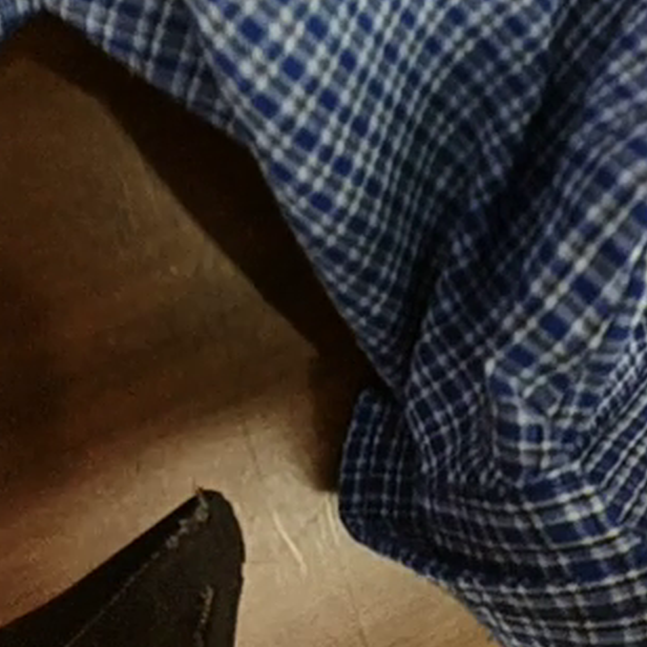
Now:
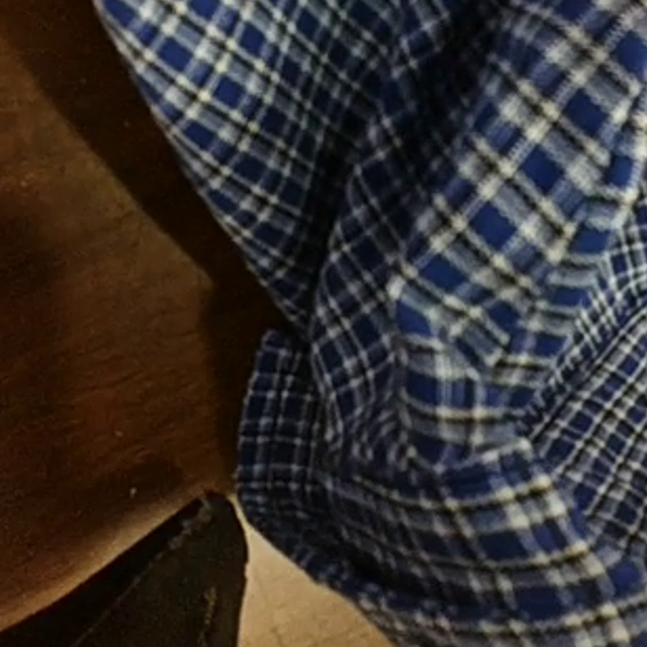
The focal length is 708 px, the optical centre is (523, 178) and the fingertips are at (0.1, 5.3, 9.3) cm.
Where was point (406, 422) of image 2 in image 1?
[496, 454]
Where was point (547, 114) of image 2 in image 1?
[589, 252]
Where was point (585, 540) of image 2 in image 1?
[616, 528]
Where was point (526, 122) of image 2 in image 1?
[575, 258]
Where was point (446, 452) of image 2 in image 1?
[524, 473]
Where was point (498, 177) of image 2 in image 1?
[557, 294]
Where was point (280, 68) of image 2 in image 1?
[391, 203]
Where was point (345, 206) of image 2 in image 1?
[435, 299]
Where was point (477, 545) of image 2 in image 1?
[545, 533]
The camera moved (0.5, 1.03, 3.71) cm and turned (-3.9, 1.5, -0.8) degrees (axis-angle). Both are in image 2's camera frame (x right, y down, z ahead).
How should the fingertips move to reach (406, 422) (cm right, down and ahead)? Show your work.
Match in image 1: (496, 454)
Lens distortion: significant, but it mostly cancels in the depth
With the camera's turn undone = (496, 454) rotated by (3.9, -1.5, 0.8) degrees = (475, 400)
Disparity in x = 475 - 406 = 69 px
Pixels from centre = 475 - 523 = -48 px
Depth = (focal length * move right - pixels from centre * move ahead) / disparity = (708 * 0.5 - (-48) * 3.71) / 69 = (354 - (-178.08)) / 69 = 532.08 / 69 = 7.7 cm
Right of the camera = (x - centre x) * depth / focal length = (406 - 523) * 7.7 / 708 = -1.3 cm
Down from the camera = (y - centre y) * depth / focal length = (422 - 178) * 7.7 / 708 = 2.7 cm
From the fingertips = (right, down, depth) - fingertips = (-1.3, 2.7, 7.7) - (0.1, 5.3, 9.3) = (-1.4, -2.6, -1.6) cm
Is that point where the fingertips would close? no
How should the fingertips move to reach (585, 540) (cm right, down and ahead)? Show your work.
Match in image 1: (616, 528)
Lens distortion: too large to triangulate
Depth by eye ~ 7.5 cm
Right of the camera ~ 0.7 cm
Down from the camera ~ 4.3 cm
From the fingertips = (right, down, depth) - fingertips = (0.7, 4.3, 7.5) - (0.1, 5.3, 9.3) = (0.6, -1.0, -1.8) cm
Is that point where the fingertips would close? maybe
